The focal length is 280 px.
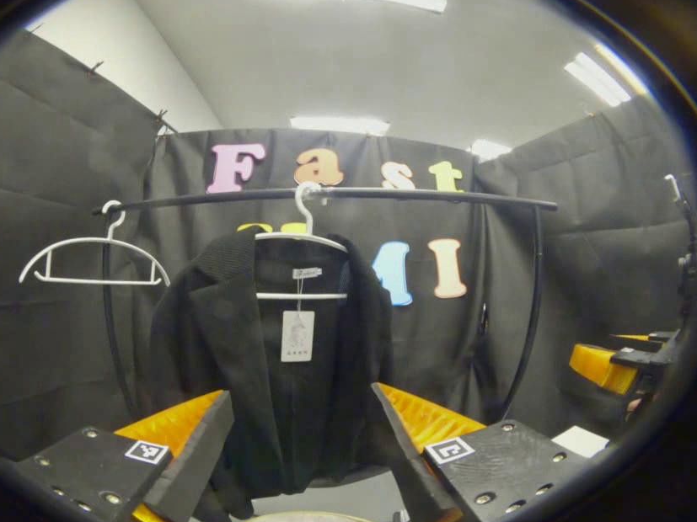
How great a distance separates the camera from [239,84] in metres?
1.928

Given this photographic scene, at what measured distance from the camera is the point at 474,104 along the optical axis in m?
2.052

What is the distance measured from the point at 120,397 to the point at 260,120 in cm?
323.0

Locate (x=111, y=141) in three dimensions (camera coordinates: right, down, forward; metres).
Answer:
(-1.020, -0.626, 0.730)

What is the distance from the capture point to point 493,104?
6.452 feet

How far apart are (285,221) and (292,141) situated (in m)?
0.503

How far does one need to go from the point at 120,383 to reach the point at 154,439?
68.4 cm

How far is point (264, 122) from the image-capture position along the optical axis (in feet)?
8.767

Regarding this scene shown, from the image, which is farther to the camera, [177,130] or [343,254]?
[177,130]

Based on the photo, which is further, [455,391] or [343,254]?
[455,391]

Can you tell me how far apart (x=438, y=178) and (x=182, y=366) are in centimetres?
124.6

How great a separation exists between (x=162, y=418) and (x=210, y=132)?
151.3 centimetres

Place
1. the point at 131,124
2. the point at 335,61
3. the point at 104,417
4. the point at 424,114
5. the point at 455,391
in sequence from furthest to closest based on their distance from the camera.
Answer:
the point at 424,114 > the point at 335,61 > the point at 455,391 > the point at 131,124 > the point at 104,417

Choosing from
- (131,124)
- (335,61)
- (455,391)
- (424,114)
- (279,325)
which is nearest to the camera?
(279,325)

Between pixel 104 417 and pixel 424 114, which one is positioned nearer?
pixel 104 417

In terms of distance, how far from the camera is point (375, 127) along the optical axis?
2703 mm

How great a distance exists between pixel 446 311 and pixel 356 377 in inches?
37.12

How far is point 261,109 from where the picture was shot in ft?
7.915

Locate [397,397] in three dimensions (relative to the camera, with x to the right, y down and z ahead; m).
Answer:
(0.031, 0.087, 0.133)

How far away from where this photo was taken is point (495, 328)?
0.957 meters

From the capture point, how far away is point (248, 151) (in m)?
1.195

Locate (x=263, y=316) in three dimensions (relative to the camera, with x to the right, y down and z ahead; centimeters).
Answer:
(-13.0, 10.1, 39.5)

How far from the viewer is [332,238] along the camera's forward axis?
1.522ft
